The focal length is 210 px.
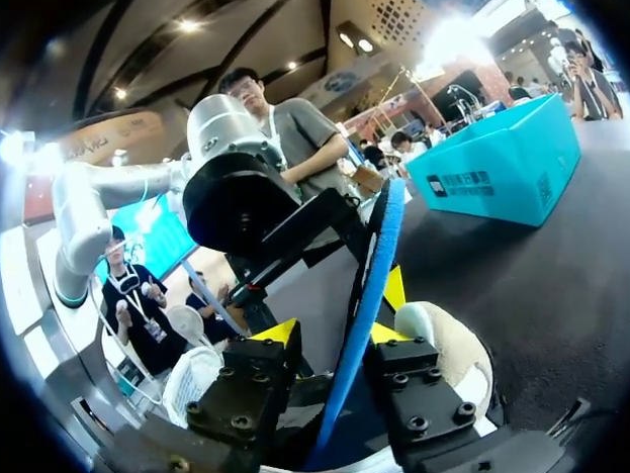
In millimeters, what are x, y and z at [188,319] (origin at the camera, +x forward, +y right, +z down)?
(1311, -965, 613)

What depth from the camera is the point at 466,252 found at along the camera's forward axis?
26.1 centimetres

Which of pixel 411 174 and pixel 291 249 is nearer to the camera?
pixel 291 249

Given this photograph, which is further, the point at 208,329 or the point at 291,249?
the point at 208,329

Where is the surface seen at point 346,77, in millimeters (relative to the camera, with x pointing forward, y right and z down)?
(5072, 836, -4833)

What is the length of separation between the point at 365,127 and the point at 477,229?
6.571 m

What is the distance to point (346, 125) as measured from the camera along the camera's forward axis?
19.491 feet

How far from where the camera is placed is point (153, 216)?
116.7 centimetres

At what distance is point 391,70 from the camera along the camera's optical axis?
4.568 meters

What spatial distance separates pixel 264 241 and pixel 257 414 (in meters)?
0.127

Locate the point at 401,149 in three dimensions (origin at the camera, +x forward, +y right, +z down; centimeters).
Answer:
(228.9, 104.1, -108.0)

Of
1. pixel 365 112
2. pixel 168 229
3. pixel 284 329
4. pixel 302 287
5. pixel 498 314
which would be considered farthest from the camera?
pixel 365 112

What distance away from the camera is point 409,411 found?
0.152ft

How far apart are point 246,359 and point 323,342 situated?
270mm

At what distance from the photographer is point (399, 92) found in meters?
4.876

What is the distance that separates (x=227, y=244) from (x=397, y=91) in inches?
270.51

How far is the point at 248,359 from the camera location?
0.244 ft

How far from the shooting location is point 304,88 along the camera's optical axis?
5597 mm

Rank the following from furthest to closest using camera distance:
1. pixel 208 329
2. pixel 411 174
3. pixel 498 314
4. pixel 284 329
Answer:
pixel 208 329, pixel 411 174, pixel 498 314, pixel 284 329

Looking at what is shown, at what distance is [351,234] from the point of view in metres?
0.157

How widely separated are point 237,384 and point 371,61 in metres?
7.132

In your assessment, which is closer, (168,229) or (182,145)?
(168,229)

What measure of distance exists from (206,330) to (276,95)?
6495 millimetres
